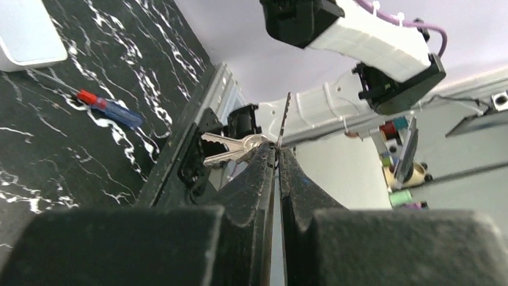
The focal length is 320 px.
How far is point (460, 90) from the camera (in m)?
0.80
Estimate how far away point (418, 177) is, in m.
2.93
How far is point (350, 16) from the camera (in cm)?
32.4
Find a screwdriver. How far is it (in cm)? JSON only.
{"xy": [119, 114], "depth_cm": 44.9}
